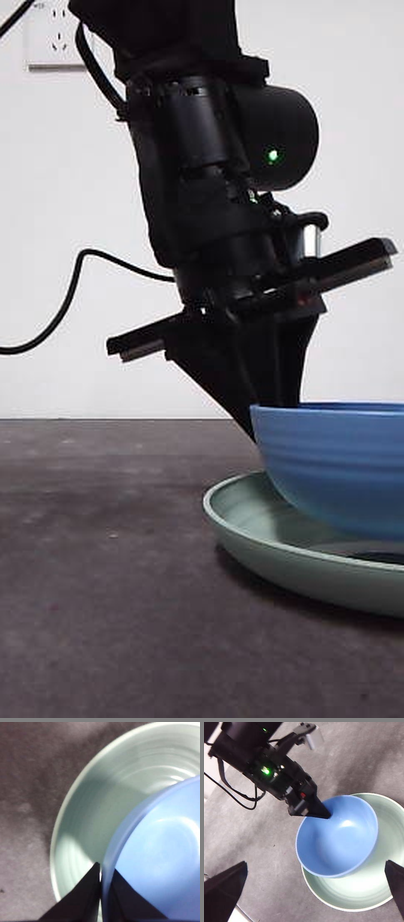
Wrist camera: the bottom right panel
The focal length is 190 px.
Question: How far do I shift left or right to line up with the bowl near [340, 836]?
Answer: Right by 43 mm

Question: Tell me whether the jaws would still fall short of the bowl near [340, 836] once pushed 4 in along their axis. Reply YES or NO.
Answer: YES

